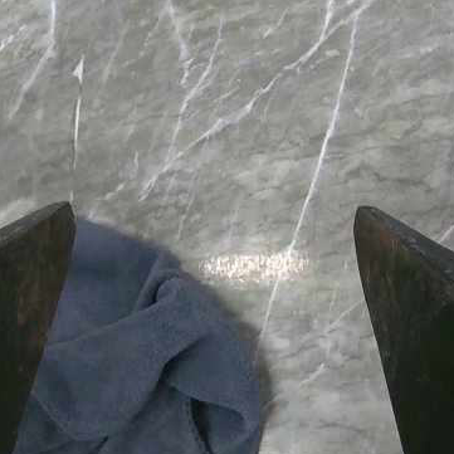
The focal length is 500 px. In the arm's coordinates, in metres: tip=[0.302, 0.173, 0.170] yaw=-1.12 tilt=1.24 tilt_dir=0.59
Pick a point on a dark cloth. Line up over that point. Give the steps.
Dark cloth: at (145, 379)
Where the gripper would land: (320, 274)
Gap right in the image ≈ -0.091 m
Gap up in the image ≈ -0.057 m
Image right, in the arm's axes = (cos(yaw), sin(yaw)) = (cos(-1.12), sin(-1.12)) = (0.436, -0.900)
Image up, in the arm's axes = (-sin(yaw), cos(yaw)) = (0.900, 0.436)
Move = gap right × image right + gap up × image up = -0.091 × (0.436, -0.900) + (-0.057) × (0.900, 0.436) = (-0.091, 0.057) m
New position = tip + move = (0.302, 0.173) + (-0.091, 0.057) = (0.211, 0.230) m
Distance to move = √((-0.091)² + 0.057²) = 0.107 m
Lined up to begin with (within 0.02 m)? 0.107 ≥ 0.02, so no
